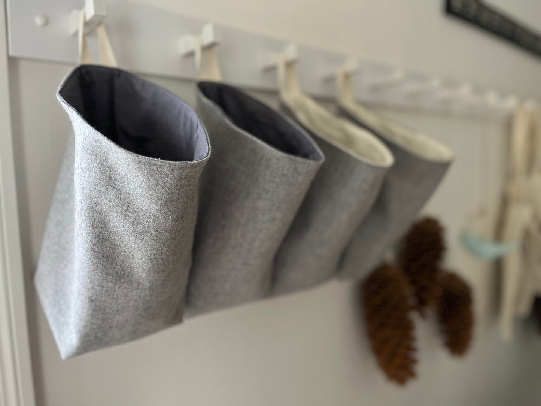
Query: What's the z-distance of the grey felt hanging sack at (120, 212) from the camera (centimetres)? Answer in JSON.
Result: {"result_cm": 35.1}
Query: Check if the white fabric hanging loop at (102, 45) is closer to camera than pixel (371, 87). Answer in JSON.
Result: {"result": true}
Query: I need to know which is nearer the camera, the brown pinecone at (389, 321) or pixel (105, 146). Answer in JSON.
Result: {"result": "pixel (105, 146)"}
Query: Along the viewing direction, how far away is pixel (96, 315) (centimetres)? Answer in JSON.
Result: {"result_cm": 38.0}
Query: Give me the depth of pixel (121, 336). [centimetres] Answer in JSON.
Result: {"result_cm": 40.2}
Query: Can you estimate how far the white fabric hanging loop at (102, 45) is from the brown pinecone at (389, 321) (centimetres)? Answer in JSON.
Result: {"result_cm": 43.4}
